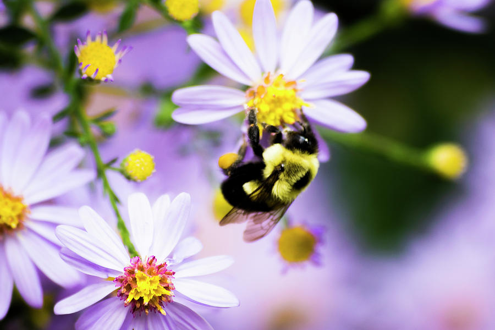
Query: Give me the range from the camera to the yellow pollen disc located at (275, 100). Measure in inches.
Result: 3.6 inches
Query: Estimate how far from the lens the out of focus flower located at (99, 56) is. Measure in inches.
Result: 3.3 inches
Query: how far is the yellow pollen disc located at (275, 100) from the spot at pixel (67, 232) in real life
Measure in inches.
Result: 1.1 inches
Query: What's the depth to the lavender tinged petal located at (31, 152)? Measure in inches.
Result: 3.4 inches
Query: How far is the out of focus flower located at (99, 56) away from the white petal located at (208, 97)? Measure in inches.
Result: 0.5 inches
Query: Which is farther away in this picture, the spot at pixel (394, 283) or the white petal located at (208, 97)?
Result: the spot at pixel (394, 283)
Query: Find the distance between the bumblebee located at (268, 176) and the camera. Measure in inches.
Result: 3.6 inches
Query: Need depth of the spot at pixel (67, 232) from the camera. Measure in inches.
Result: 3.1 inches
